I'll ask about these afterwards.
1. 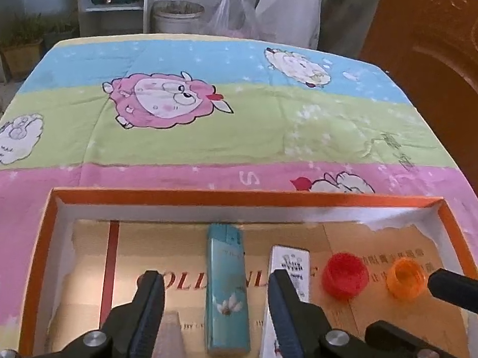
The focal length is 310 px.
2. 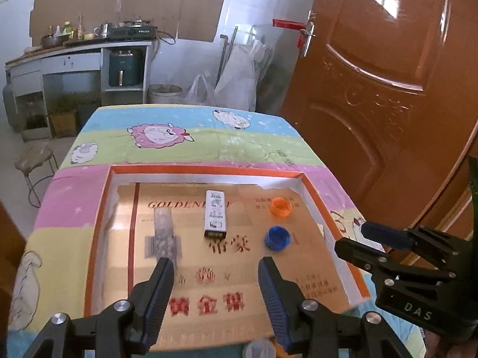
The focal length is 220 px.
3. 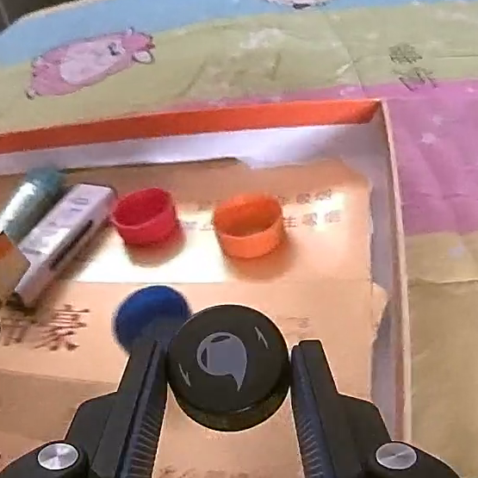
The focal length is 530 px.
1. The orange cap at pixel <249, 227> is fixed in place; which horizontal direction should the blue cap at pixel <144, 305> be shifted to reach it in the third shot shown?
right
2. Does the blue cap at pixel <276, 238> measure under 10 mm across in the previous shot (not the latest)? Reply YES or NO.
NO
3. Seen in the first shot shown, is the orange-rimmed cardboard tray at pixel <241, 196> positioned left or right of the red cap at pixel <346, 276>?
left
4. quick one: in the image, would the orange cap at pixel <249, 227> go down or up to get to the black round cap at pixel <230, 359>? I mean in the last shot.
down
